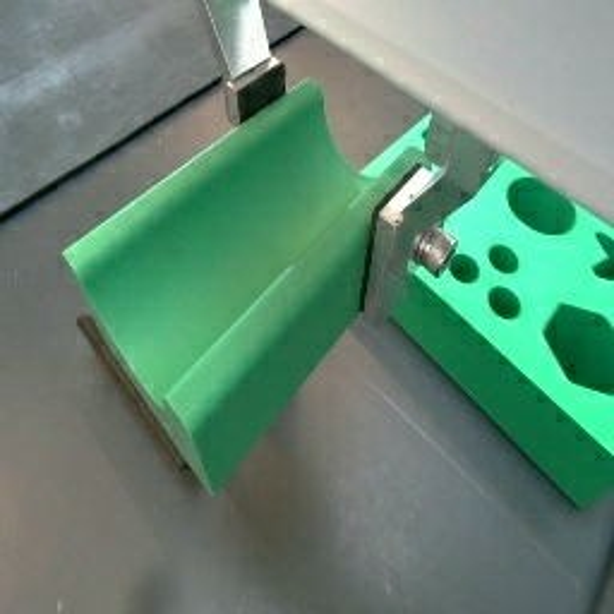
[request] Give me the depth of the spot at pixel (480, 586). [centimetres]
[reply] 22 cm
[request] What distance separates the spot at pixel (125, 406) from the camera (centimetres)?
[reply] 27 cm
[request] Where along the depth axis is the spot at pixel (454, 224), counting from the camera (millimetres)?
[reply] 287 mm
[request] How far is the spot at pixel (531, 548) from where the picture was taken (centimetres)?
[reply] 23 cm
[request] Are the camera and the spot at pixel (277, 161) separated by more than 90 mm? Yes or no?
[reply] yes
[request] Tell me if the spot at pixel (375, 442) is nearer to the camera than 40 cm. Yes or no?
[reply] yes
